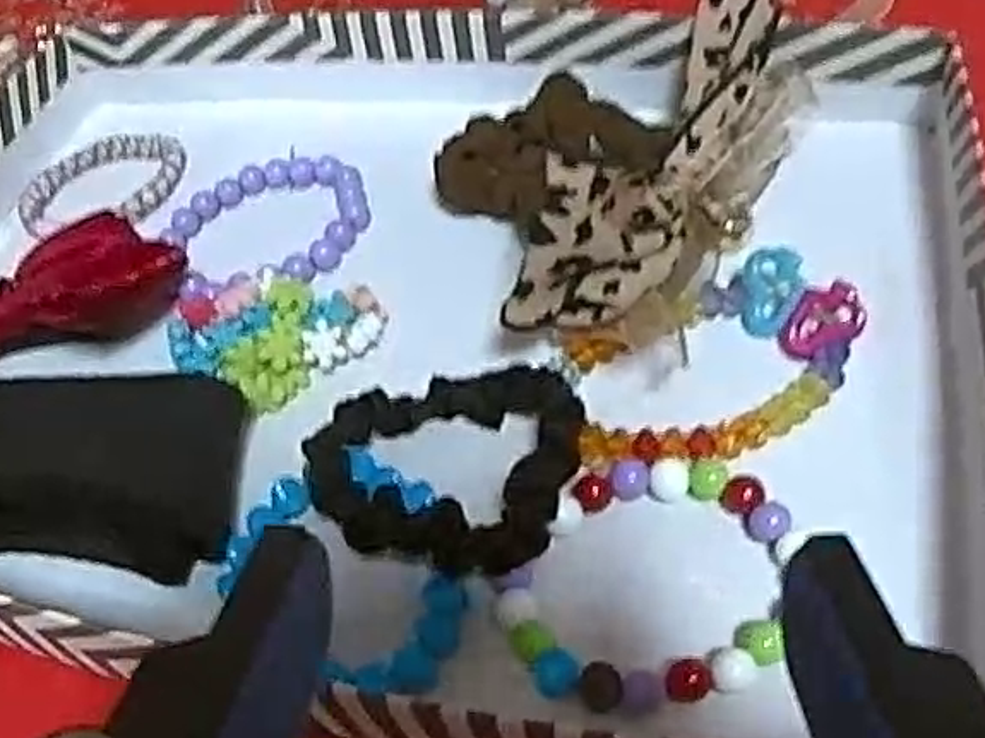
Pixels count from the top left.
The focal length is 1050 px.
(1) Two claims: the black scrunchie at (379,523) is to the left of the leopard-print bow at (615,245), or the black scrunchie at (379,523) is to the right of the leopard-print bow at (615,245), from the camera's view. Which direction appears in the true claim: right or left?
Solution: left
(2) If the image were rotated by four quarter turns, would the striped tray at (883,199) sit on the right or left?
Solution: right
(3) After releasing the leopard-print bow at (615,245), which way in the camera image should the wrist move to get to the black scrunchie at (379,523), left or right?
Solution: left
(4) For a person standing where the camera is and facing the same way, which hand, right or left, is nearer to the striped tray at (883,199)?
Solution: right
